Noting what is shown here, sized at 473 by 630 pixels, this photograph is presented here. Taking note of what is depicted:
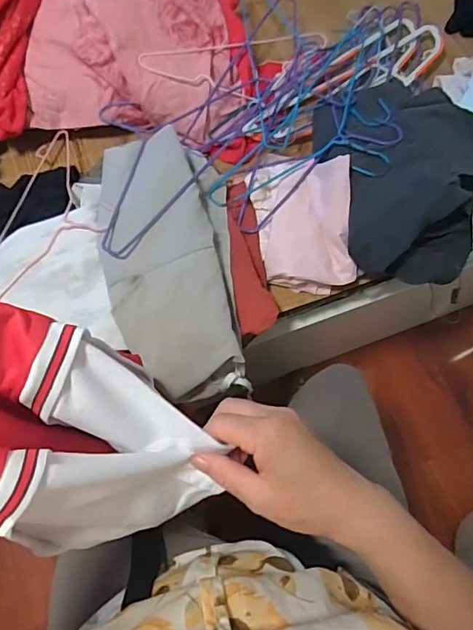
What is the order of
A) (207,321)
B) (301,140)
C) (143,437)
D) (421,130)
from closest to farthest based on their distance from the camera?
(143,437)
(207,321)
(421,130)
(301,140)

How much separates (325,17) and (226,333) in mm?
737

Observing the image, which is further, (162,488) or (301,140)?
(301,140)

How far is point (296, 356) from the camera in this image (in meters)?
1.117

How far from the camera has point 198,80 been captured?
0.787 m

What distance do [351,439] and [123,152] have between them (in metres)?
0.507

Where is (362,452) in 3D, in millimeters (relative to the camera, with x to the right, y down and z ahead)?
(150, 164, 596)

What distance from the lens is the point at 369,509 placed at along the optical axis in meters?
0.336

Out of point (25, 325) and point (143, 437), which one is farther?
point (143, 437)

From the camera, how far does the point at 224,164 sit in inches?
32.00

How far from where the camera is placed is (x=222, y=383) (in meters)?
0.646

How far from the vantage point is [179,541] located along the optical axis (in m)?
0.543

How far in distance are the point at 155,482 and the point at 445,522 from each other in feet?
3.110

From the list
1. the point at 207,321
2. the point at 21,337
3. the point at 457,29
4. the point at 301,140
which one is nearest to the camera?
the point at 21,337

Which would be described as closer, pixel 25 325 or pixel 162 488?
pixel 25 325

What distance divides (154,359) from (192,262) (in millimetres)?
130

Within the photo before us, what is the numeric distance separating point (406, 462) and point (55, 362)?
1002 mm

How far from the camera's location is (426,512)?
1.120 m

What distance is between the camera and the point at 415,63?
896 millimetres

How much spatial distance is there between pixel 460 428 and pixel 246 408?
85.4 centimetres

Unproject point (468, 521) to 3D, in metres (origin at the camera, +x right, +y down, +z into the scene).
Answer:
(0.503, 0.448, 1.082)

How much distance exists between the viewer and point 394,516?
1.117 feet

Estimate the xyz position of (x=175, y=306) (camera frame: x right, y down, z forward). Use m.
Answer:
(-0.074, -0.011, 0.605)
